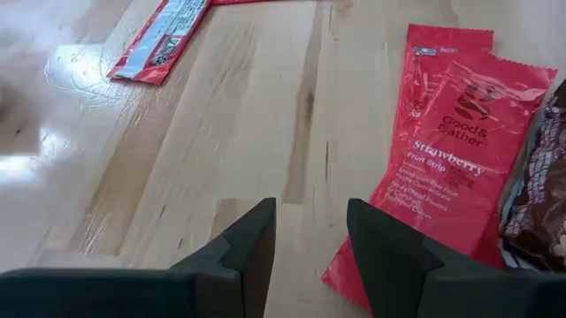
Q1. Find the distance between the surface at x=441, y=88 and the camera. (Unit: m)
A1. approximately 0.155 meters

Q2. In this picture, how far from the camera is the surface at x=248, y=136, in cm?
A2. approximately 16.3 centimeters

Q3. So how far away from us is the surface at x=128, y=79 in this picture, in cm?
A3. approximately 20.3 centimeters

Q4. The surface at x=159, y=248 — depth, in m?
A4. approximately 0.137 meters

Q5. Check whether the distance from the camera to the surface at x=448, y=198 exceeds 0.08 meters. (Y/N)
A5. Y

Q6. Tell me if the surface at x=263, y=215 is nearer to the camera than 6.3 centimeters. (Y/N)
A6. N

